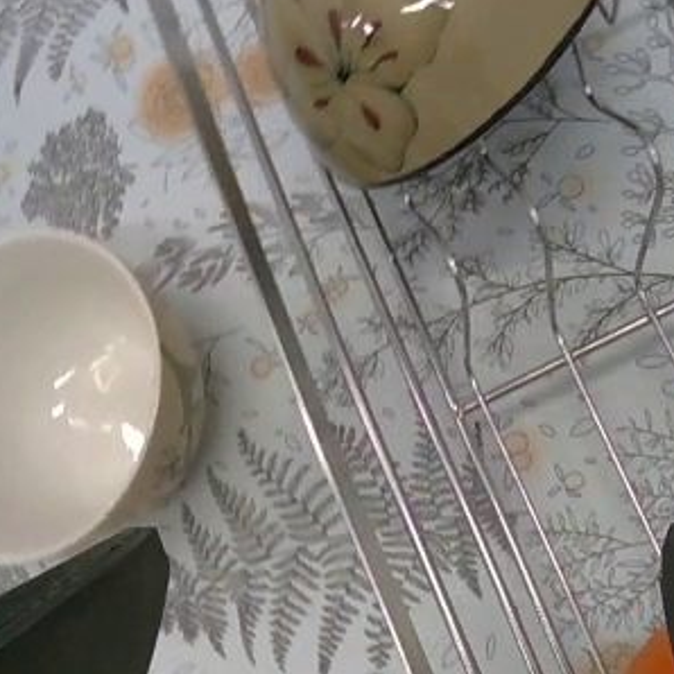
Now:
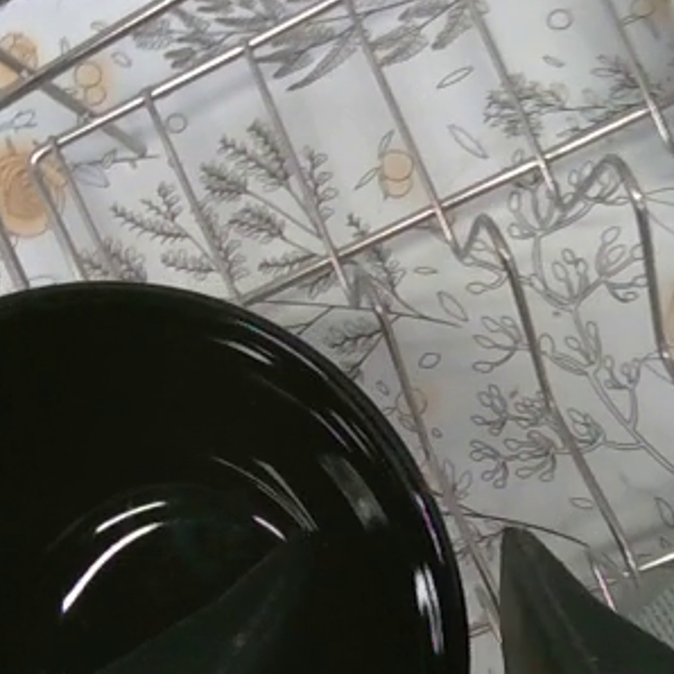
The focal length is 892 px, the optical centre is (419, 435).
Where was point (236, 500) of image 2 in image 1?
moved
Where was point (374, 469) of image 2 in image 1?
moved
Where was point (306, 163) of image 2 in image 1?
hidden
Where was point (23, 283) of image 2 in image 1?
[263, 138]
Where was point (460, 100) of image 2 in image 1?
out of view
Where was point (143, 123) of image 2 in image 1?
hidden
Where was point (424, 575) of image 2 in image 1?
moved
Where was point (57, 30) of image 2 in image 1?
out of view
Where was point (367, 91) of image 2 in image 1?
out of view
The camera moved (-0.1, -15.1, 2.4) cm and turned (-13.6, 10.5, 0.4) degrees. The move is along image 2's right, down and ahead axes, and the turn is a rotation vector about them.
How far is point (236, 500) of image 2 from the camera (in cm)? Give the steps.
Same point in image 1: it moved, so can't triangulate
Depth: about 16.2 cm
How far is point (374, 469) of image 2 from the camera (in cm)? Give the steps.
Same point in image 1: it moved, so can't triangulate
Depth: about 13.0 cm
